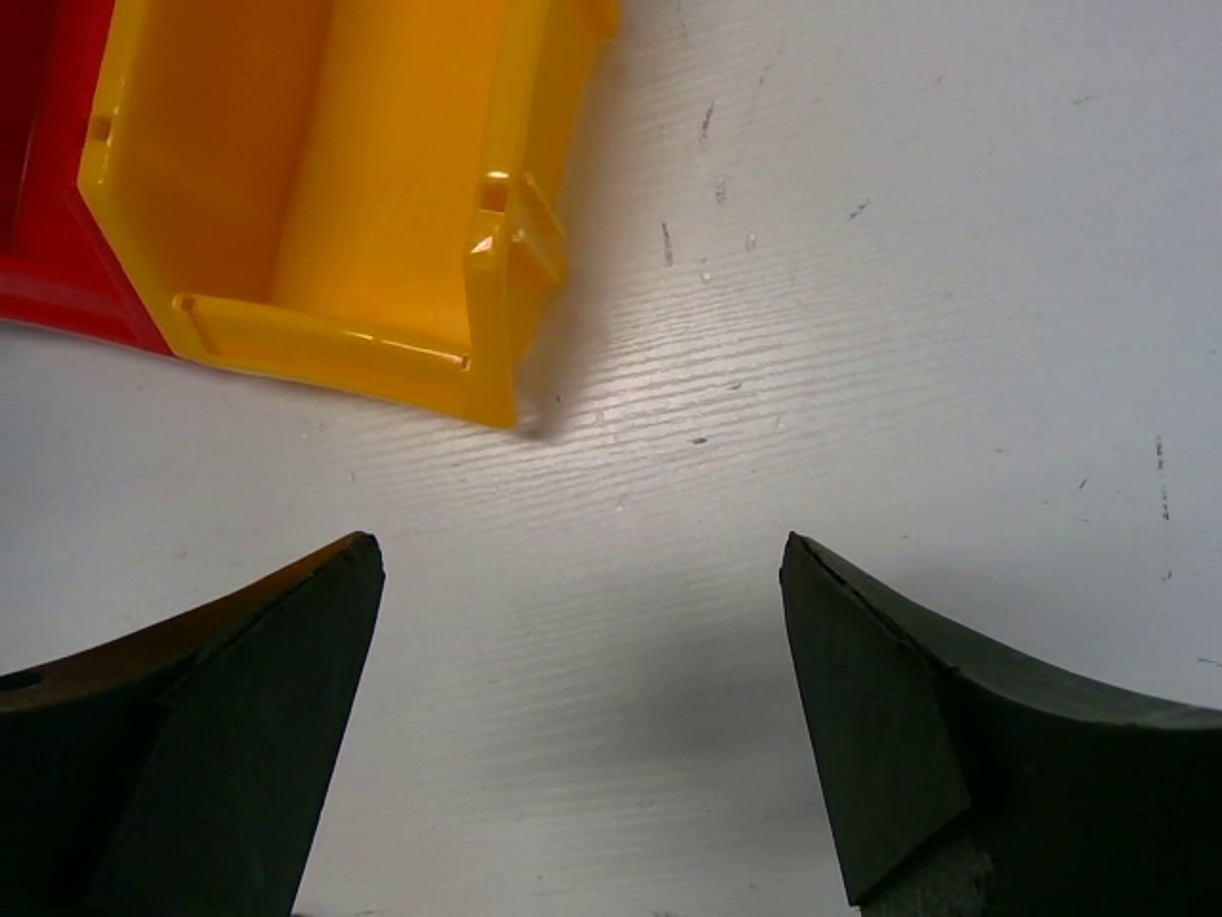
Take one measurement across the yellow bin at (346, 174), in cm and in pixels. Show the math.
Real size ≈ 12.9 cm
Opposite edges: (90, 112), (558, 214)
Apparent size = √((558 − 90)² + (214 − 112)²) = 479 px
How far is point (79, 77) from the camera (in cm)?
29.1
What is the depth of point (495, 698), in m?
0.259
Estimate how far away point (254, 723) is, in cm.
9.7
